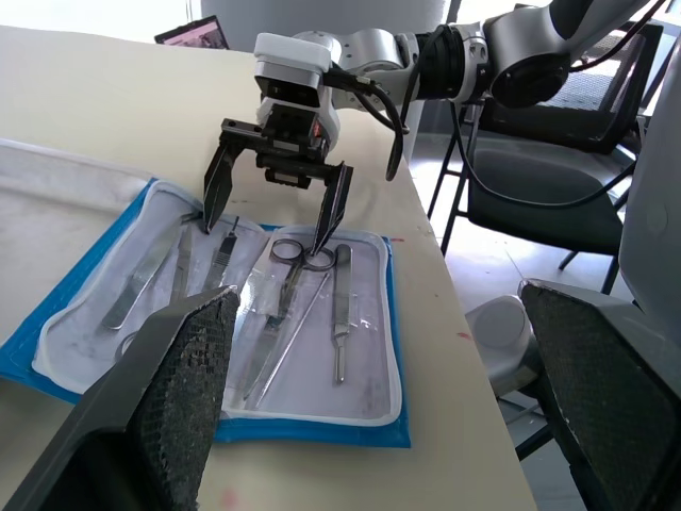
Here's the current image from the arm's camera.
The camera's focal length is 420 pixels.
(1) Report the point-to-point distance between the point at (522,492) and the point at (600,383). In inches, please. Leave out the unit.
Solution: 5.6
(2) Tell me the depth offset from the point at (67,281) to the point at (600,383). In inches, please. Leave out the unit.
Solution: -5.4
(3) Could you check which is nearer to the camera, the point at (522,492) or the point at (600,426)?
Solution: point at (600,426)
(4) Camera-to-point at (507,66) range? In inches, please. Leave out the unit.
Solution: 13.5
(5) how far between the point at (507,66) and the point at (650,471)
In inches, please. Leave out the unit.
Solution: 13.8
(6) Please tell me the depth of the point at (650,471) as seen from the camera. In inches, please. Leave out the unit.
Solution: 2.4
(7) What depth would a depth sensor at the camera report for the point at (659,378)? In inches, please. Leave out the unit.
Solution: 2.4
